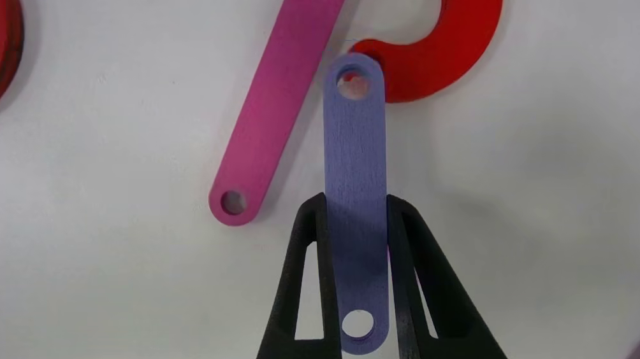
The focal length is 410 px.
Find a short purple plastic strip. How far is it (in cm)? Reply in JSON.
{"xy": [355, 160], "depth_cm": 11.7}
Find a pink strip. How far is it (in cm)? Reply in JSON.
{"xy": [275, 108], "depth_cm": 13.9}
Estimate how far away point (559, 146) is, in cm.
14.9
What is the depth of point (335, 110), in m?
0.12
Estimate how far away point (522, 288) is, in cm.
15.5
